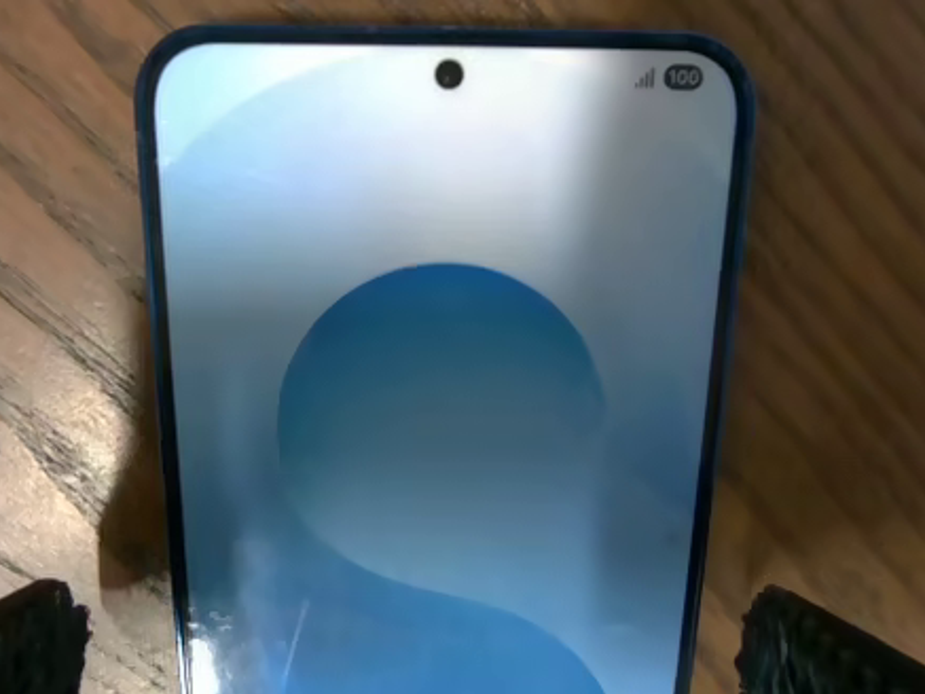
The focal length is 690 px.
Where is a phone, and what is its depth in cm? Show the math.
Location: (443, 197)
Edges: (159, 394), (720, 394)
Size in the image = 720 − 159 = 561 px
Physical size ≈ 7.5 cm
Depth = focal length × physical size / size in the image = 690 × 7.5 / 561 = 9.2 cm
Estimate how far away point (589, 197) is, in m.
0.085
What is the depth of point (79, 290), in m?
0.094
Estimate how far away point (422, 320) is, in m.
0.089
